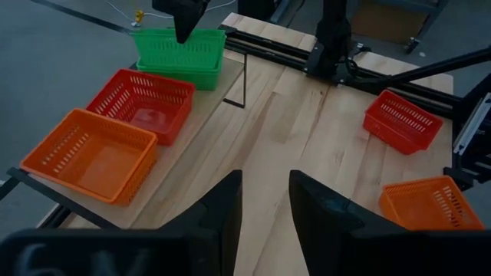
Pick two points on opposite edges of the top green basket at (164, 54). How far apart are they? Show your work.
Physical span ≈ 15.6 cm
Edge pixels: (137, 48), (222, 49)
Span in the image = √((222 − 137)² + (49 − 48)²) = 85 px
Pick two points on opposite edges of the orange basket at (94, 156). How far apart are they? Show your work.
Physical span ≈ 15.3 cm
Edge pixels: (48, 135), (146, 174)
Span in the image = √((146 − 48)² + (174 − 135)²) = 105 px
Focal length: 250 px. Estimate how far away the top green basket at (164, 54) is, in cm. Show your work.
Depth = focal length × physical span / span in the image = 250 × 15.6 / 85 = 45.9 cm
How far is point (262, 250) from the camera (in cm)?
47.9
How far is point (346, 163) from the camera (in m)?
0.586
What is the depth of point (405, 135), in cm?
62.7
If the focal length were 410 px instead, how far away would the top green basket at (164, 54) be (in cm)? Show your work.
Depth = focal length × physical span / span in the image = 410 × 15.6 / 85 = 75.2 cm
